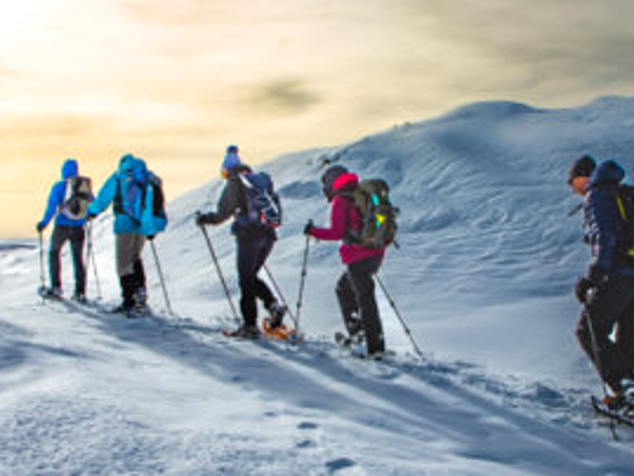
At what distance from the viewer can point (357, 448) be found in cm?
396

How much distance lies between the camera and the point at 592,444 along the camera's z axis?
4930mm

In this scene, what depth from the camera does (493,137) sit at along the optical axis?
2178 cm

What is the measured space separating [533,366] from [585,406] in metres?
2.64

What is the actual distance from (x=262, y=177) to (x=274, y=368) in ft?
8.79

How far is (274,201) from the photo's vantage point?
8.52 m

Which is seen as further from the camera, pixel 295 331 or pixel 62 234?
pixel 62 234

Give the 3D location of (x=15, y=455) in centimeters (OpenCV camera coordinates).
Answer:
(-156, 114, 349)

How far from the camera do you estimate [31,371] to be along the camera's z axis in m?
5.46

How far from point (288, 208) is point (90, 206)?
9554 millimetres

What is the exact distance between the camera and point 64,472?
129 inches

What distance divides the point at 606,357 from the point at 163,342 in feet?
16.0

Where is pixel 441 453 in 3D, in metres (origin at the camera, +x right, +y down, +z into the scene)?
(0.82, 1.41, 4.29)

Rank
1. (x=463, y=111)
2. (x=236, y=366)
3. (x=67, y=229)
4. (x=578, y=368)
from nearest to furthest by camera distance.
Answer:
(x=236, y=366) → (x=578, y=368) → (x=67, y=229) → (x=463, y=111)

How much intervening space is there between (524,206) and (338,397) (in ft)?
37.4

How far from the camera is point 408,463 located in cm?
381

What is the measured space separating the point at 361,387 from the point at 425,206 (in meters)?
11.8

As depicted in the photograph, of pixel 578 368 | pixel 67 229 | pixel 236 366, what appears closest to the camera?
pixel 236 366

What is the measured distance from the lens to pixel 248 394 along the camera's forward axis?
5.47m

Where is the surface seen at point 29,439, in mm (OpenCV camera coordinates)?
(-1579, 1114, 3698)

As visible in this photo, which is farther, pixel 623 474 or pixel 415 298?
pixel 415 298

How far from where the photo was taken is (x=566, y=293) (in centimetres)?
1172

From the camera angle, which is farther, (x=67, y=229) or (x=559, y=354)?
(x=67, y=229)
